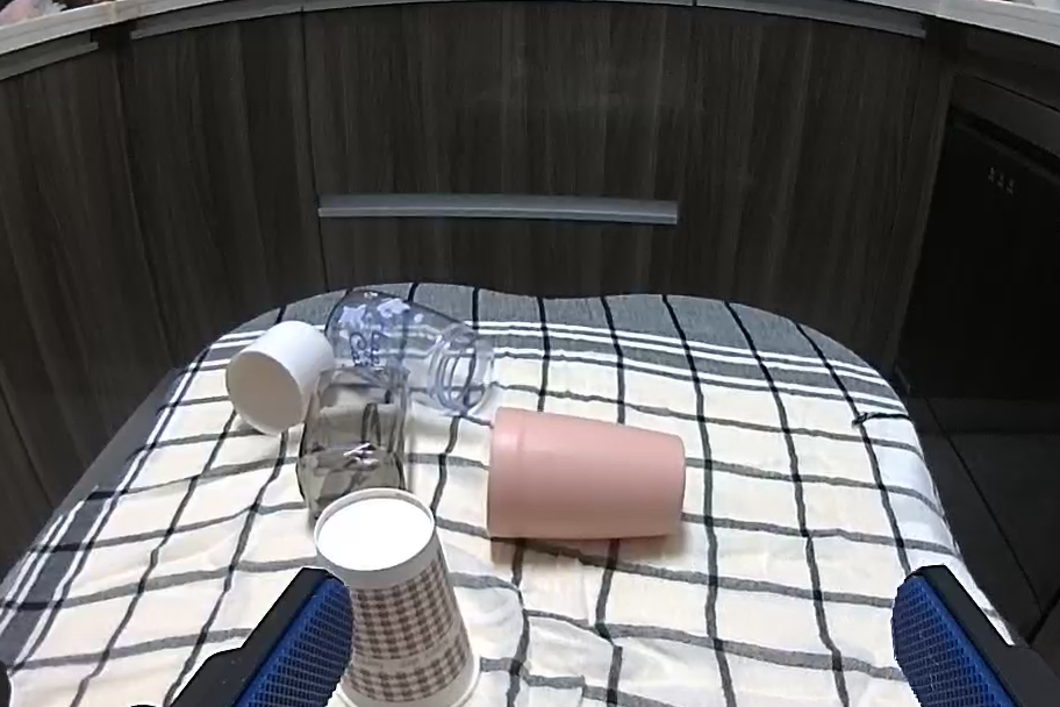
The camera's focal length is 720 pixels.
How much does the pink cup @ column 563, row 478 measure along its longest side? About 104 mm.
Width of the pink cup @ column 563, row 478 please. About 65 mm.
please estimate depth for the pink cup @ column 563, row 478 About 373 mm.
